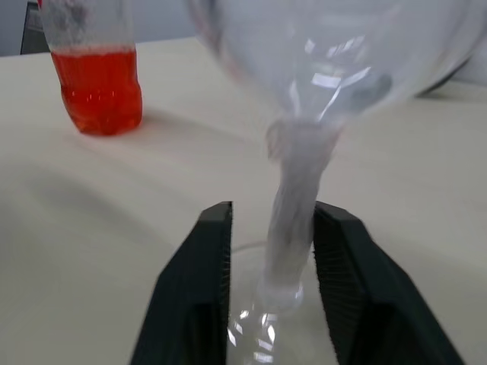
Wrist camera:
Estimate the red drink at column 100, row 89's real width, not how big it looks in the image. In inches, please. 2.6 in, roughly.
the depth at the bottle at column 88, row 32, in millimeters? I'd estimate 232 mm.
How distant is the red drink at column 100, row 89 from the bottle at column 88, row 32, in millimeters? 43 mm or so.
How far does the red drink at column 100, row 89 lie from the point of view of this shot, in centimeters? The red drink at column 100, row 89 sits about 25.0 cm away.
